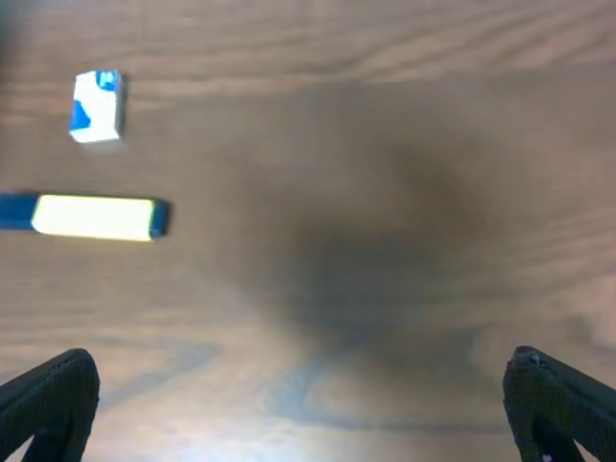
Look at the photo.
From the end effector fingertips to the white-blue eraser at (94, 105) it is 28.0 centimeters.
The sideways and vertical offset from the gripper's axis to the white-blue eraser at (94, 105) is 14.8 centimeters left and 2.8 centimeters up.
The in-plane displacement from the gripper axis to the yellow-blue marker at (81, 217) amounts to 14.2 centimeters left and 3.4 centimeters down.
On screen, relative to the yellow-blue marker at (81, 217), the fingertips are lower.
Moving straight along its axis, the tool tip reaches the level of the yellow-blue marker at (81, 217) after 17.6 centimeters.
